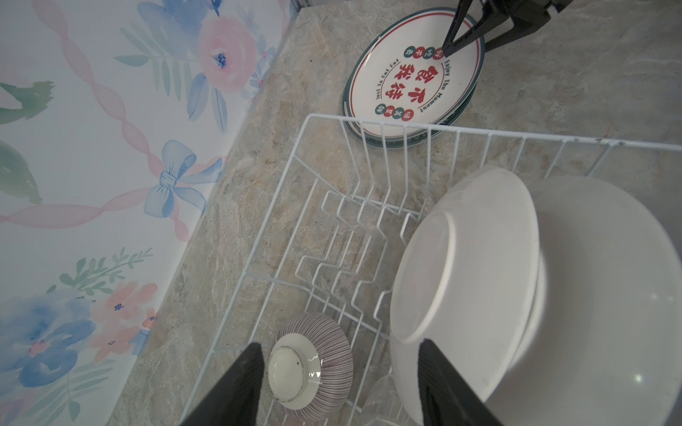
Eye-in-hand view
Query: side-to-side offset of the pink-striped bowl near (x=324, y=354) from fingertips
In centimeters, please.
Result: 1.0 centimeters left
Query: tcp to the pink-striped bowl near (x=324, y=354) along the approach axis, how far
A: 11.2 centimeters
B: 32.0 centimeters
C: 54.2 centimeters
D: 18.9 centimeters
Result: A
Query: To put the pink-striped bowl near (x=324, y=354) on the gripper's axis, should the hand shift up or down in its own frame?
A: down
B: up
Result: A
